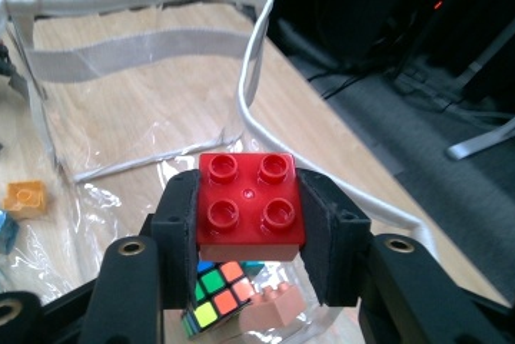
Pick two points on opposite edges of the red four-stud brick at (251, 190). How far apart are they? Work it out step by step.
True size ≈ 3.6 cm
Endpoints: (251, 152), (251, 258)
Size in pixels = 258 - 152 = 106 px
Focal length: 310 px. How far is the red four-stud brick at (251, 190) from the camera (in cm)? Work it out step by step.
Depth = focal length × true size / size in pixels = 310 × 3.6 / 106 = 10.5 cm
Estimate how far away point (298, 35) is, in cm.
159.1
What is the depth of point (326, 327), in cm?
29.1
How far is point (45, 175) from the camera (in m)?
0.343
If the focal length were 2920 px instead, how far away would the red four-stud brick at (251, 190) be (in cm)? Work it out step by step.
Depth = focal length × true size / size in pixels = 2920 × 3.6 / 106 = 99.2 cm
